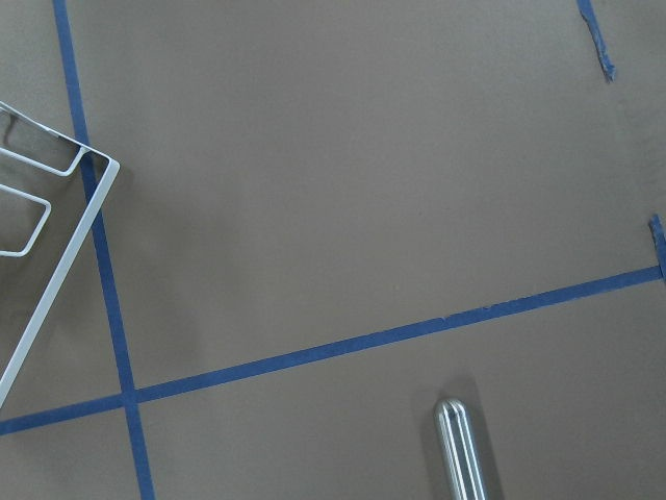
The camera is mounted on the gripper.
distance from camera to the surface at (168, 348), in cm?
Roughly 35.4 centimeters
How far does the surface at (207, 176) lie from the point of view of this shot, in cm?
Roughly 36.7 centimeters
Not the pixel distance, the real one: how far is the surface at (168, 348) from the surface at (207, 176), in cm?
Roughly 13.1 centimeters
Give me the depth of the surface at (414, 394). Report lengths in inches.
Roughly 13.6 inches
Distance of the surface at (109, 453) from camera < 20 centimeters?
No
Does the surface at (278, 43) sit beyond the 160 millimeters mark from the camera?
Yes
